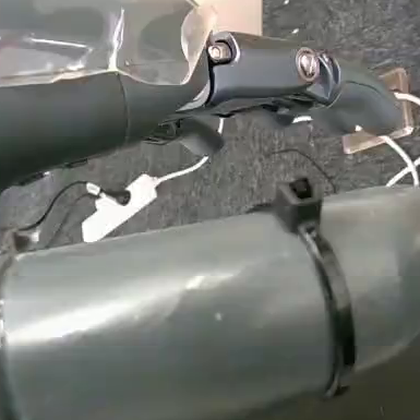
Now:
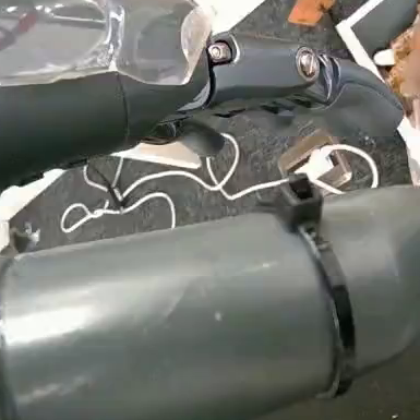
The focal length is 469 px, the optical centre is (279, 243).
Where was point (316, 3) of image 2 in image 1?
out of view
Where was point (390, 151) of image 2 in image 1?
out of view
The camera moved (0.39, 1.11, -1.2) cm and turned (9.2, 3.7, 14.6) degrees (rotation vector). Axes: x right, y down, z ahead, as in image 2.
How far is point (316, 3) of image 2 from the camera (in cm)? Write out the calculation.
In image 1: out of view, so can't triangulate
Estimated depth: about 75.4 cm
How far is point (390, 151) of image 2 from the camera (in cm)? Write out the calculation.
In image 1: out of view, so can't triangulate
Estimated depth: about 59.6 cm
